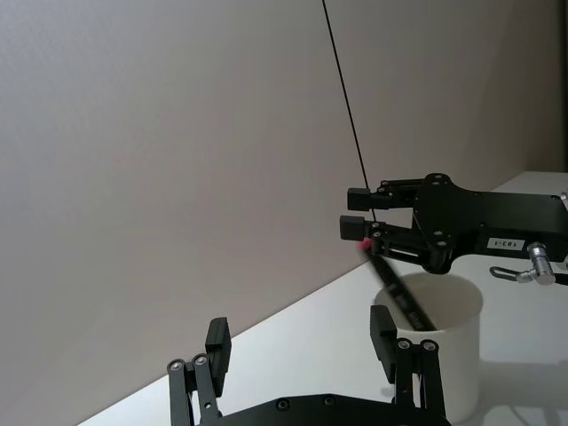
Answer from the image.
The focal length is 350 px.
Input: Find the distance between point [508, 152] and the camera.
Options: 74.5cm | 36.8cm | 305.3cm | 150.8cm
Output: 74.5cm
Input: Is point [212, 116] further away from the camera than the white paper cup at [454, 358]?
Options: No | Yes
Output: Yes
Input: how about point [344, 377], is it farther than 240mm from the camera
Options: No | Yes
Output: Yes
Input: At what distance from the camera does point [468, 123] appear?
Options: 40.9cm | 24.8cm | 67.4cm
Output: 67.4cm
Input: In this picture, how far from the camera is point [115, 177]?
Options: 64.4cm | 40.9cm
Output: 40.9cm
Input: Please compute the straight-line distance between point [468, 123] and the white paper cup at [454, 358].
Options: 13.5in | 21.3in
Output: 21.3in
